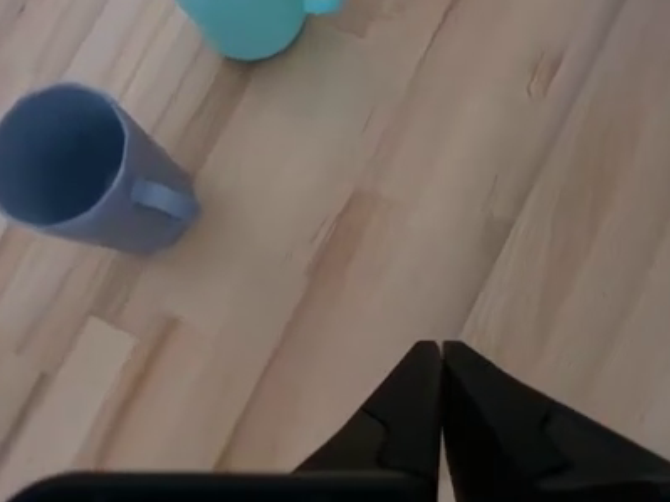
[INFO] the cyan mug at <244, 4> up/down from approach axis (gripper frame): up 10cm
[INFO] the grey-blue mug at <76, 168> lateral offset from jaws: left 22cm
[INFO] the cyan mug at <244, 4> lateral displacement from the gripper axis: left 10cm
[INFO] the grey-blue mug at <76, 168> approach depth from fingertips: 27cm
